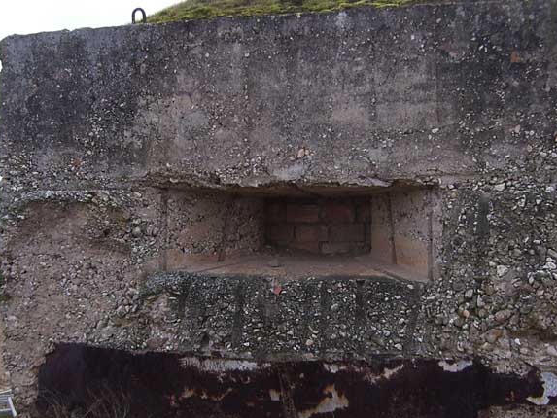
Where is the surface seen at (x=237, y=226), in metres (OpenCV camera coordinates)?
(-0.30, 0.13, 4.64)

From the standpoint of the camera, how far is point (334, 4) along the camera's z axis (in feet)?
14.0

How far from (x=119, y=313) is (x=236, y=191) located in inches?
42.8

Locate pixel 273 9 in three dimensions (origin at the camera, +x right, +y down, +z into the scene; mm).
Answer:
(-31, -1380, 4332)

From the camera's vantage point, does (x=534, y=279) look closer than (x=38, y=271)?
Yes

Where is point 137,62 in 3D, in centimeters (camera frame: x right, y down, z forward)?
(-89, -93, 403)

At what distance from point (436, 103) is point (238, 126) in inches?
46.7

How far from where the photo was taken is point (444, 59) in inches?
140

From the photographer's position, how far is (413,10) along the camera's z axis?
3598mm

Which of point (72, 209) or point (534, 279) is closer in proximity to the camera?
point (534, 279)

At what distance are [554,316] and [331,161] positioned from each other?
4.97ft

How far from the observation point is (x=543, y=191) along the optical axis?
342 centimetres

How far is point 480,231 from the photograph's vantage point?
3.49m

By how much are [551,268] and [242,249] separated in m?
2.20

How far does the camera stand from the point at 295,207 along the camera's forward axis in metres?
4.96

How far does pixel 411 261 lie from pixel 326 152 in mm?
892

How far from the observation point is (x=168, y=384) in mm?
3868

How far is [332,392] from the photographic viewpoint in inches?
141

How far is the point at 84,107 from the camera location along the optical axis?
4128 mm

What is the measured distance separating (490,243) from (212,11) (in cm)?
258
